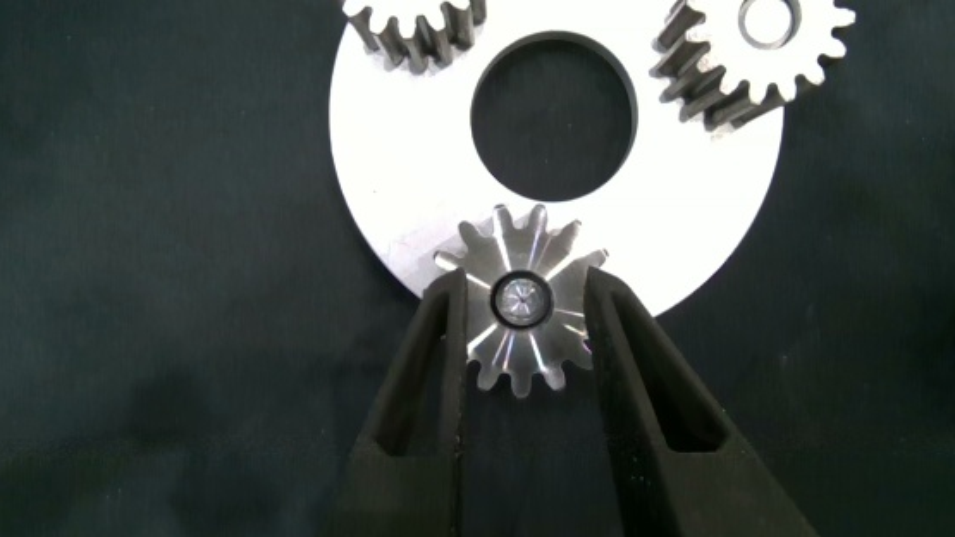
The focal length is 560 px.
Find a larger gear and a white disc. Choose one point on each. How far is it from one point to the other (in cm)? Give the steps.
Larger gear: at (520, 322), depth ≈ 13.4 cm
White disc: at (706, 190), depth ≈ 16.6 cm
Offset across the image ≈ 7.0 cm
Depth offset = 16.6 − 13.4 = 3.2 cm
Total distance = √(offset across the image² + depth offset²) = √(7.0² + 3.2²) = 7.7 cm
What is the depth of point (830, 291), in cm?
17.4
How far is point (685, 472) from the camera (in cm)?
7.3
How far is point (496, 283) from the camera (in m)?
0.136
